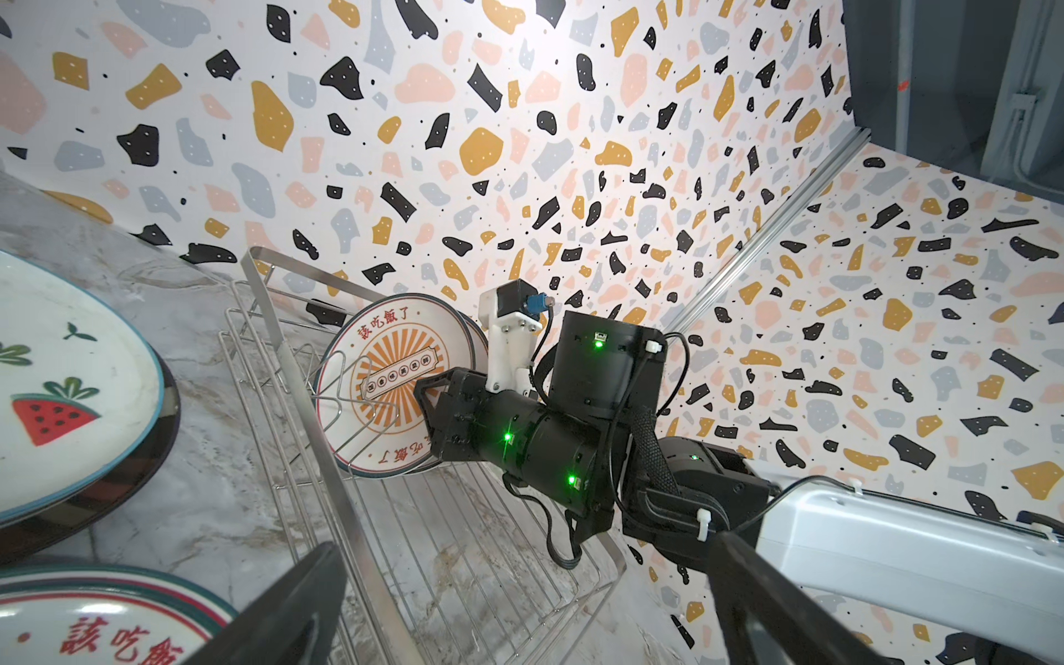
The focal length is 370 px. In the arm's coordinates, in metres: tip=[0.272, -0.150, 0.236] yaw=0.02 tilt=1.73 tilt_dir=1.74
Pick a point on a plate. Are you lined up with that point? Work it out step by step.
Plate: pixel (408, 338)
Going straight down, the gripper lands: below the image
Gap right in the image ≈ -0.083 m
Gap up in the image ≈ 0.320 m
Image right, in the arm's axes = (cos(yaw), sin(yaw)) = (cos(0.02), sin(0.02)) = (1.000, 0.020)
Image up, in the arm's axes = (-sin(yaw), cos(yaw)) = (-0.020, 1.000)
Move = gap right * image right + gap up * image up = -0.083 * (1.000, 0.020) + 0.320 * (-0.020, 1.000) = (-0.089, 0.318) m
Target = tip + move = (0.272, -0.150) + (-0.089, 0.318) = (0.183, 0.168) m
Length of the move = sqrt((-0.089)^2 + 0.318^2) = 0.330 m
Lined up (within 0.02 m)? 0.330 >= 0.02, so no
